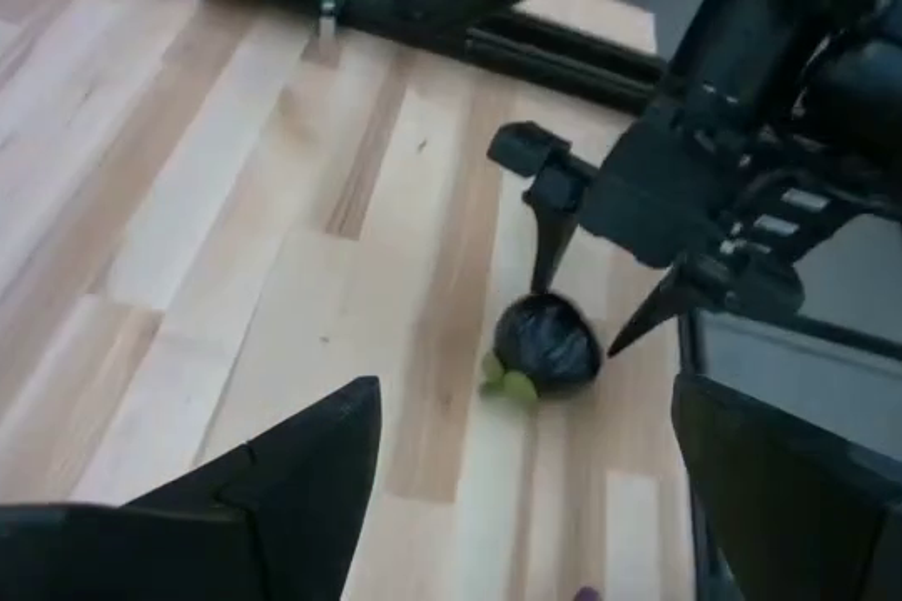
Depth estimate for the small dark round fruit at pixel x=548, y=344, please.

296 mm

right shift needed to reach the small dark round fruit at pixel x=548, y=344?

yes

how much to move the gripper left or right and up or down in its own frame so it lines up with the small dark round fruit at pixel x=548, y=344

right 28 mm, down 65 mm

